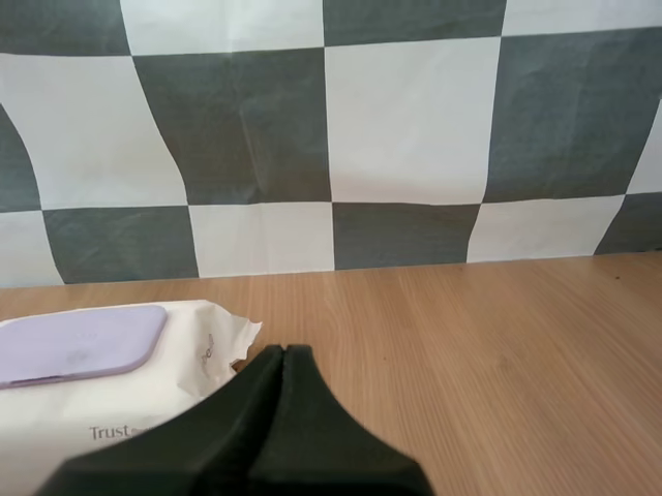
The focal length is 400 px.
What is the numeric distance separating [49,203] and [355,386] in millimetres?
372

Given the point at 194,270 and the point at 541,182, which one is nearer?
the point at 541,182

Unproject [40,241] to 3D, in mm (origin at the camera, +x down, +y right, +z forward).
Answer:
(-12, -320, 433)

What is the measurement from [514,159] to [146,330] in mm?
365

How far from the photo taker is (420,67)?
0.350 m

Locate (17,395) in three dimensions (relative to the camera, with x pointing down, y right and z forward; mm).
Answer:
(78, -173, 217)

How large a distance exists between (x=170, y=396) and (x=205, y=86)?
0.258m

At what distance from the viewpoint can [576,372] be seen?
0.313 metres

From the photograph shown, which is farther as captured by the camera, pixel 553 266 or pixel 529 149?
pixel 553 266

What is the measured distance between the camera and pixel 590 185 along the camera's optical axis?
42.1cm

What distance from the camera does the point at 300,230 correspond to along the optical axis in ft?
1.464

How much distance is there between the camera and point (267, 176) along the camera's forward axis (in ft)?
1.333

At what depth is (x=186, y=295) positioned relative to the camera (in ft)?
1.407

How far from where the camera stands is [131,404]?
215mm

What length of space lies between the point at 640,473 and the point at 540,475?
0.059 m

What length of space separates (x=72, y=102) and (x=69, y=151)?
5.4 cm

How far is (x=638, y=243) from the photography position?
466 mm

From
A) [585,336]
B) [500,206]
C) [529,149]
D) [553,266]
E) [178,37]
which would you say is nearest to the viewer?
[178,37]

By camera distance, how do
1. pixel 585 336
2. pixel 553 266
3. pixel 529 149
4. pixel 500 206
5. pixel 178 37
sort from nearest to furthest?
pixel 178 37, pixel 585 336, pixel 529 149, pixel 500 206, pixel 553 266

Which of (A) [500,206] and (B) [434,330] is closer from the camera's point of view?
(B) [434,330]

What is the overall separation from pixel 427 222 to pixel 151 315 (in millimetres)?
295

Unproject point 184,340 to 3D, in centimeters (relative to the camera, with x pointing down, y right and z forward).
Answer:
(5.6, -9.4, 25.3)

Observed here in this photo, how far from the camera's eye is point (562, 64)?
14.16 inches
